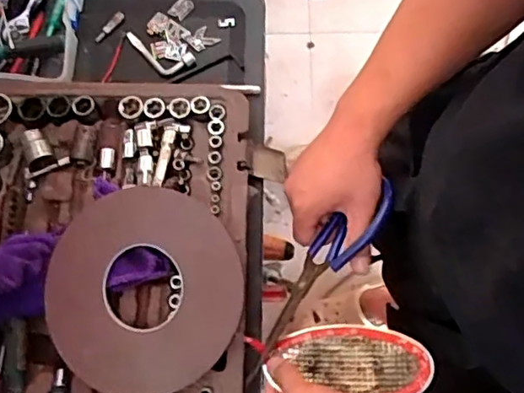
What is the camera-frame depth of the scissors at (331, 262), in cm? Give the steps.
Edge pixels: (390, 184), (250, 346)
Physical size parallel to the image plane: about 20.2 cm
Size in pixels = sqrt((390 - 250)^2 + (346 - 184)^2) = 214 px
Focal length: about 560 px
Depth = focal length * physical size / size in pixels = 560 * 20.2 / 214 = 52.9 cm
